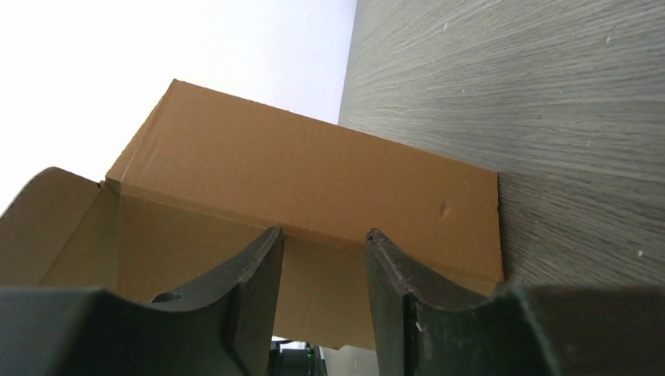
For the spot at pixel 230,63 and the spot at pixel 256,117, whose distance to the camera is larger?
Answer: spot at pixel 230,63
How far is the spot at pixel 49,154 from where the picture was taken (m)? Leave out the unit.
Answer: 0.747
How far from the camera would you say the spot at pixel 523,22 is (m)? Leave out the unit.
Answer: 0.183
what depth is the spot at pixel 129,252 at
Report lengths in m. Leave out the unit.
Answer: 0.153
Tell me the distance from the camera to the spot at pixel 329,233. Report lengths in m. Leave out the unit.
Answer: 0.152
